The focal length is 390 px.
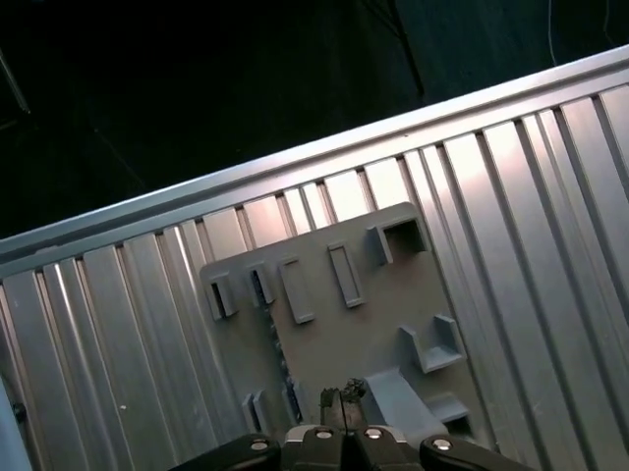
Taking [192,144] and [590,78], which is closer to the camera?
[590,78]

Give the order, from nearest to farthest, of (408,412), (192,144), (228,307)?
(408,412), (228,307), (192,144)

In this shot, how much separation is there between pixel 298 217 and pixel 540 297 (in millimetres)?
238

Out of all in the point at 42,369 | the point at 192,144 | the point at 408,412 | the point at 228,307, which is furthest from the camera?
the point at 192,144

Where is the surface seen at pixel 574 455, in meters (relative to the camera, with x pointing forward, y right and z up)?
(0.354, 0.240, -0.198)

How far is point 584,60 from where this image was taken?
37.1 centimetres

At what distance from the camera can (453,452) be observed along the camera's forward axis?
0.361 feet

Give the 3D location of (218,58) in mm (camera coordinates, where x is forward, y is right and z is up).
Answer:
(1239, -302, 585)

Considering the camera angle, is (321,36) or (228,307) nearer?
(228,307)

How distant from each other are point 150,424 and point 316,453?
0.313 m

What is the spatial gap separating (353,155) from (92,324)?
29.2 centimetres

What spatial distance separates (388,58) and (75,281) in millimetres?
1168

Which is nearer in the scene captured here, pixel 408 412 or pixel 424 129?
pixel 408 412

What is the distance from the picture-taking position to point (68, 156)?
1.223 metres

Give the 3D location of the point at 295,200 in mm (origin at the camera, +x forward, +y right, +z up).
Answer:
(368, -17, 38)

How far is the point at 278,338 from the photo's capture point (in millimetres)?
352

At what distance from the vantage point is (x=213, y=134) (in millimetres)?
1226

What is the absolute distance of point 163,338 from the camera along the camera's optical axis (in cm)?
36.0

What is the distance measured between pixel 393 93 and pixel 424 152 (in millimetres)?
952

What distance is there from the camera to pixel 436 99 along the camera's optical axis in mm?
1229

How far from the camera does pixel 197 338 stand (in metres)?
0.360

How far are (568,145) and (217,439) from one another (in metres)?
0.432

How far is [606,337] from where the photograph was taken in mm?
358
